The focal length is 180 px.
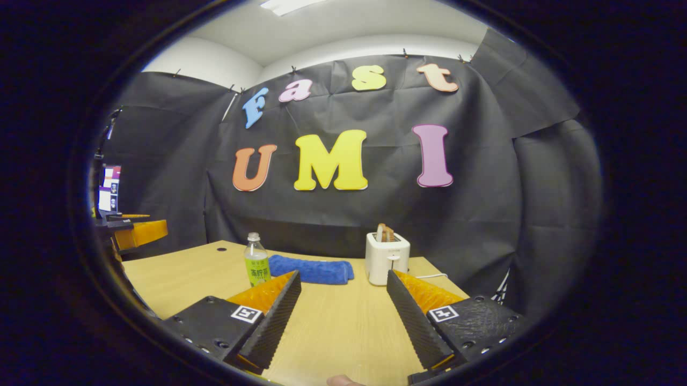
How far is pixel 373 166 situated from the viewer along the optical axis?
699 mm

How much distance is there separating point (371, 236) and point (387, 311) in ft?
1.033

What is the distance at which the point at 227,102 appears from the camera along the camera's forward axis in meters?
0.916

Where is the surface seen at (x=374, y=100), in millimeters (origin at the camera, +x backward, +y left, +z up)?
(-679, -163, 579)

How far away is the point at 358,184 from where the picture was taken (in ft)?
2.369

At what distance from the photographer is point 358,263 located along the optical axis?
2.369ft

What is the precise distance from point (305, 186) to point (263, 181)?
0.259m

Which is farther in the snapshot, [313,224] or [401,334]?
[313,224]

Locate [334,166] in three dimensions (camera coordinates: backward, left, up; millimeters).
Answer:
(-752, 24, 208)

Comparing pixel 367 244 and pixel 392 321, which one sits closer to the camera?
pixel 392 321

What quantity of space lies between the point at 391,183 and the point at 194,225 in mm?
1204

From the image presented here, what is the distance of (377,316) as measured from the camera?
0.343 metres

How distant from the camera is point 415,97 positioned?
60.0 cm

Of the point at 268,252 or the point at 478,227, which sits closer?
the point at 478,227

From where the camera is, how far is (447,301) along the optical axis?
7.6cm

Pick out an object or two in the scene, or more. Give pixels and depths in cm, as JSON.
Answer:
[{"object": "bottle", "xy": [257, 266], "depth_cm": 35.9}, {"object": "wooden table", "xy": [343, 327], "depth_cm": 30.6}]

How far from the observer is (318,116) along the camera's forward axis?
764 millimetres

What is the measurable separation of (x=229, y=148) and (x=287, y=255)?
33.72 inches
